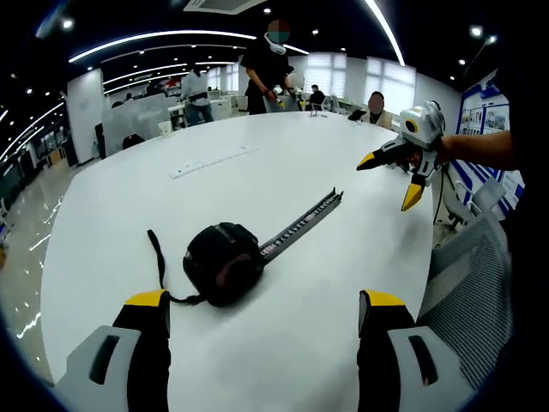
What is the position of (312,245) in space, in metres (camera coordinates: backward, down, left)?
(-0.281, 0.058, -0.068)

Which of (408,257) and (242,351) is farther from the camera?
(408,257)

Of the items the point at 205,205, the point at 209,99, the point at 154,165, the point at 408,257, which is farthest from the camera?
the point at 209,99

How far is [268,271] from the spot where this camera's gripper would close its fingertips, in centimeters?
13.1

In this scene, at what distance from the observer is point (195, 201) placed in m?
0.365

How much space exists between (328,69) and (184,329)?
6.650 m

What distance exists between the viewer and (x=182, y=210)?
0.338 meters

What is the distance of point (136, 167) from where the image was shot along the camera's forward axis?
516 millimetres

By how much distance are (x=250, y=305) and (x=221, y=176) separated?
339 mm

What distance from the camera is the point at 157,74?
12.514 feet

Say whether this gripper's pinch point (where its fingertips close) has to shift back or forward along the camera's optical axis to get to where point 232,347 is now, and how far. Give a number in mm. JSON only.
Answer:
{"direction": "forward", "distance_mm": 43}

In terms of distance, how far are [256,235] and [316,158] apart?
1.300 feet

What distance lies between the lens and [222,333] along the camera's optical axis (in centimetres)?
17.1

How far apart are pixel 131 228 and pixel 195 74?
8.950 feet

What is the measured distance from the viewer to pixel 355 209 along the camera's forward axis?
14.10 inches

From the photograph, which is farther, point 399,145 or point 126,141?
point 126,141

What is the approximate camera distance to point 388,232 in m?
0.303

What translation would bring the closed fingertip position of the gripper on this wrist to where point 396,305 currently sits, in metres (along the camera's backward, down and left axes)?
(0.042, -0.004, -0.069)

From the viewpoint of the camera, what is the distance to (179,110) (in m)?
2.428

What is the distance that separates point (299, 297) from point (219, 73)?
7041 millimetres

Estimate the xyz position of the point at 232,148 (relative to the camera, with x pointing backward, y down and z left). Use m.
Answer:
(-0.617, -0.217, 0.134)

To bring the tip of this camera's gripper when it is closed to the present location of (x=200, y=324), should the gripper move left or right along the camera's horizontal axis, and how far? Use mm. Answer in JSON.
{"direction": "left", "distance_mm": 88}

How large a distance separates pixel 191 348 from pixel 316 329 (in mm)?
151

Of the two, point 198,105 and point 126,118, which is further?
point 198,105

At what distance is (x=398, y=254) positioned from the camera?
0.848ft

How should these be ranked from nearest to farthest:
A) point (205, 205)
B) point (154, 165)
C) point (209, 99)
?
point (205, 205), point (154, 165), point (209, 99)

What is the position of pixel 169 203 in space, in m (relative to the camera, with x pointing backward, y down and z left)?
(-0.355, -0.012, 0.222)
